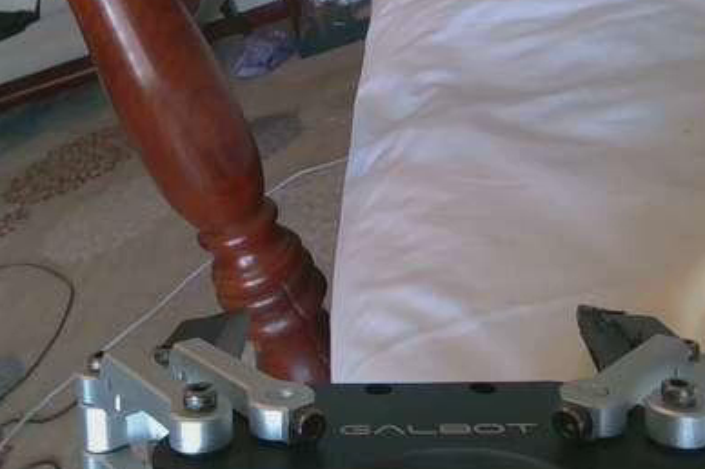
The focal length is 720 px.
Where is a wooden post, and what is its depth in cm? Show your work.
Pixel: (139, 57)
Edges: (91, 58), (184, 7)
Span in the image = √((184 − 91)² + (58 − 7)²) = 106 px
Physical span ≈ 8.2 cm
Distance from the camera = focal length × physical span ÷ span in the image = 720 × 8.2 ÷ 106 = 55.7 cm
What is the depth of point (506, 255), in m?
0.323
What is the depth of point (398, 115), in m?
0.528
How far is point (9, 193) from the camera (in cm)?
260.7
